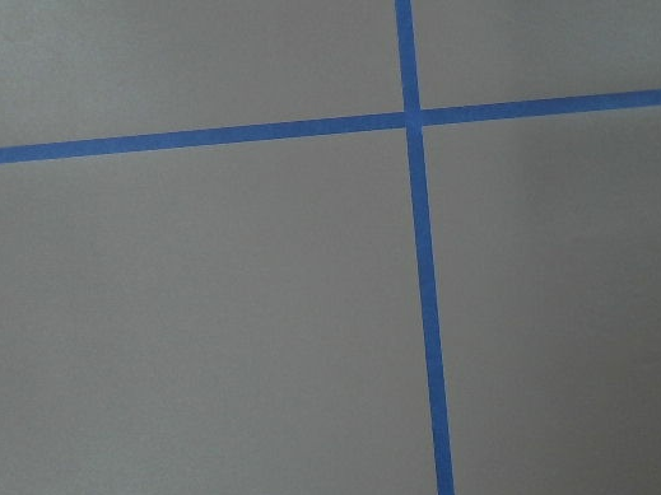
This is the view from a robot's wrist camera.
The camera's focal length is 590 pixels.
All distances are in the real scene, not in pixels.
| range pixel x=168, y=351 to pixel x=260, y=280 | 7.2 centimetres. |
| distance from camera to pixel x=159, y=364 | 36.8 centimetres. |
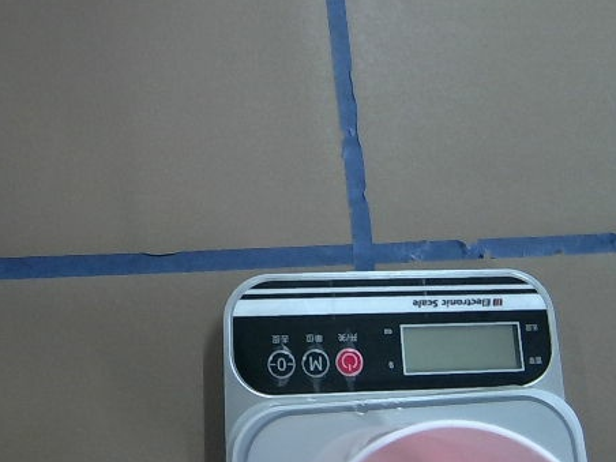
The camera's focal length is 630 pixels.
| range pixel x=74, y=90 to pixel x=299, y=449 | 19.3 centimetres. |
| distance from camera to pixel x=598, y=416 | 30.9 centimetres. |
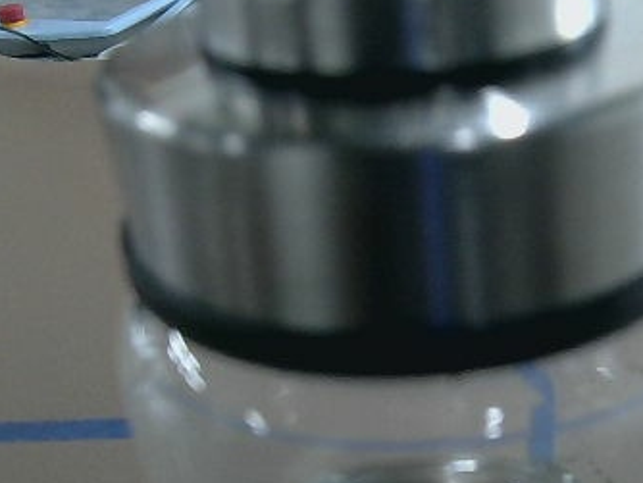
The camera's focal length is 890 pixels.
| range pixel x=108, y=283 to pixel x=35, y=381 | 6.6 centimetres. |
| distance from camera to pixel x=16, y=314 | 36.6 centimetres. |
